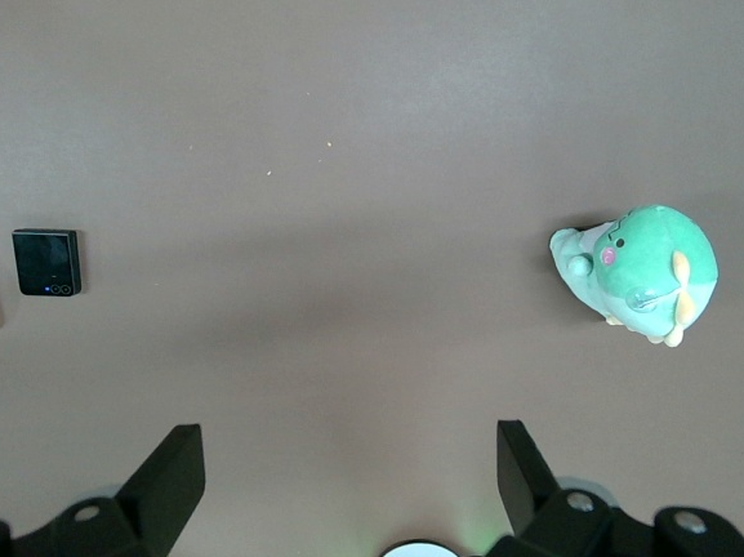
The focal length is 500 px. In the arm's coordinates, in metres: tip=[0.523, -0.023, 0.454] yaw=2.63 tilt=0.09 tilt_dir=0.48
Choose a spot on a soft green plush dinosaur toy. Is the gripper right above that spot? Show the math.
Soft green plush dinosaur toy: at (642, 267)
Where the gripper would land: (389, 226)
Offset right in the image ≈ 0.229 m
Offset up in the image ≈ -0.014 m
Image right, in the arm's axes = (cos(yaw), sin(yaw)) = (cos(2.63), sin(2.63)) = (-0.872, 0.490)
Image up, in the arm's axes = (-sin(yaw), cos(yaw)) = (-0.490, -0.872)
Move = offset right * image right + offset up * image up = 0.229 * (-0.872, 0.490) + (-0.014) * (-0.490, -0.872) = (-0.193, 0.124) m
Target = tip + move = (0.523, -0.023) + (-0.193, 0.124) = (0.330, 0.101) m
Distance to move = sqrt((-0.193)^2 + 0.124^2) = 0.229 m
Lined up (within 0.02 m)? 0.229 >= 0.02, so no
